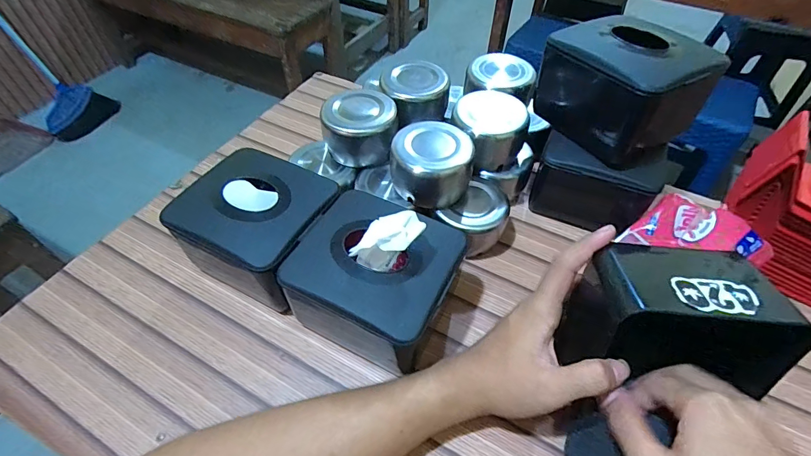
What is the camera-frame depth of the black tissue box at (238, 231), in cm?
39.1
